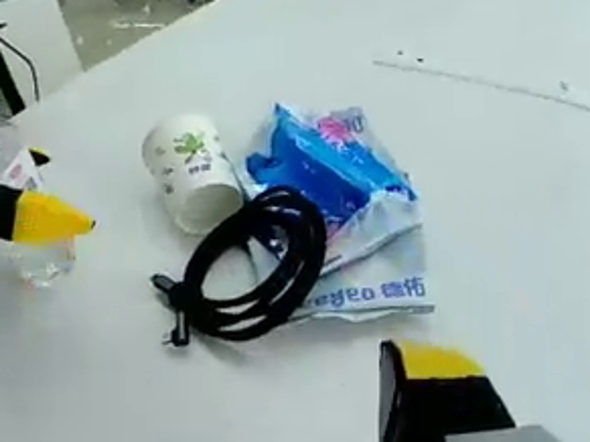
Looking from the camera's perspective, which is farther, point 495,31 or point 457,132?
point 495,31

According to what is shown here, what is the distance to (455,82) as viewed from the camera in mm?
464

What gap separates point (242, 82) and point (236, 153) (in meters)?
0.16

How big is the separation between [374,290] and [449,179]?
14.0 centimetres

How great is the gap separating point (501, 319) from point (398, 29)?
1.614ft

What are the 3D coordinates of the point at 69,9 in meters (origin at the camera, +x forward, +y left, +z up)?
(3.972, 2.470, 2.443)

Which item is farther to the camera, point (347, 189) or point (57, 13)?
point (57, 13)

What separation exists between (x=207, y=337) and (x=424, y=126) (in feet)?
0.93

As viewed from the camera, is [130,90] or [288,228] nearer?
[288,228]

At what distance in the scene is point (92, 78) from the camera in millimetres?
598

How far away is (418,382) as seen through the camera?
99 mm

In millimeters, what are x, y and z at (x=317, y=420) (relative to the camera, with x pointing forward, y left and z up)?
(215, -18, -107)

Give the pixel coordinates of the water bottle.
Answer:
[45,264]

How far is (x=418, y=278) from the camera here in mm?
262

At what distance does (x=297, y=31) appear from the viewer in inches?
24.86

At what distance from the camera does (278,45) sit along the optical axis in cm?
59.2

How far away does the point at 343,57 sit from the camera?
0.54 m

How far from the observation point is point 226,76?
0.54 m
